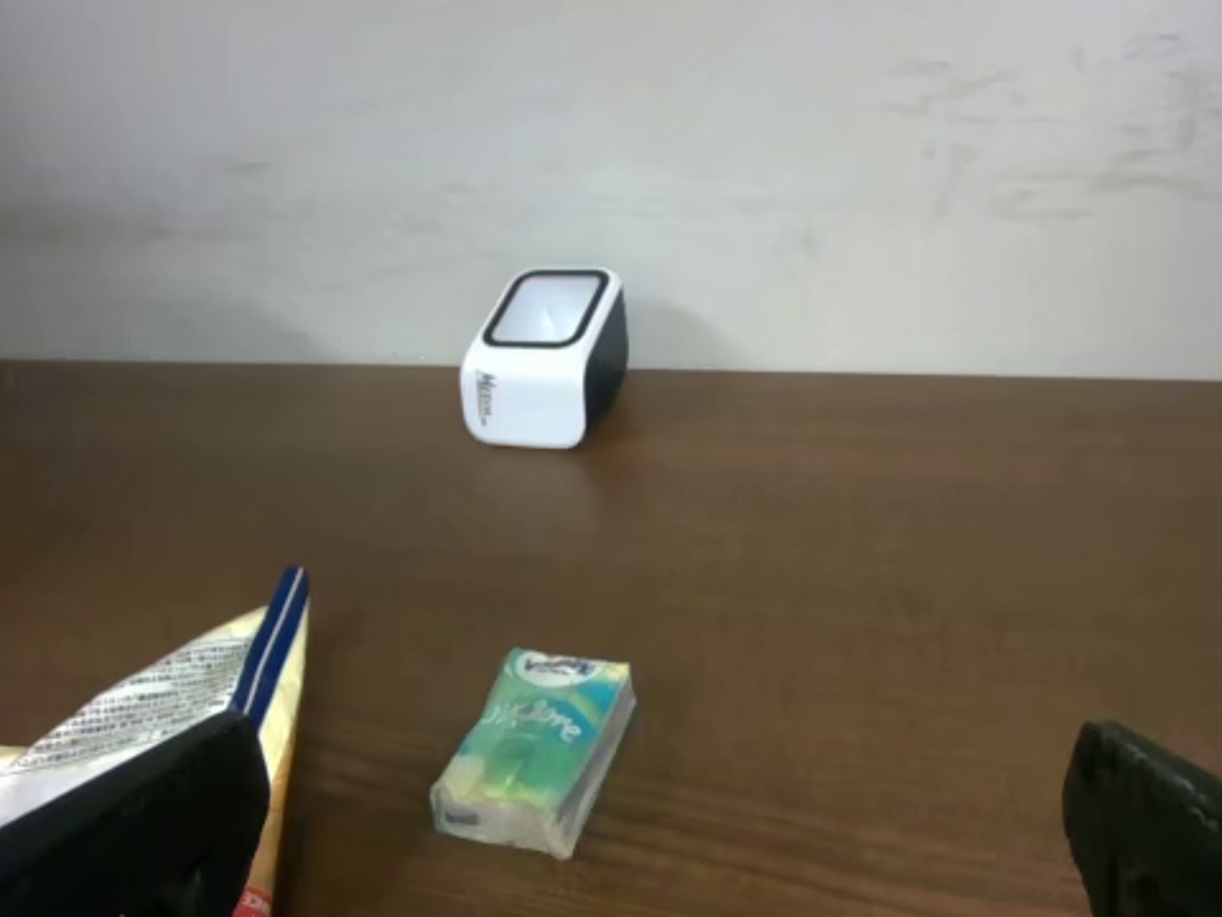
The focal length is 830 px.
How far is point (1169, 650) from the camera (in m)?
0.342
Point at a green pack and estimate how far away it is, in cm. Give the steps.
Location: (512, 790)
Edges: (493, 842), (571, 657)
Span in pixels = √((571 - 493)² + (842 - 657)²) = 201 px
Physical span ≈ 7.1 cm
Depth = focal length × physical span / span in pixels = 830 × 7.1 / 201 = 29.3 cm
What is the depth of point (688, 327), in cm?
64.2
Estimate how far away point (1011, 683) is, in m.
0.334
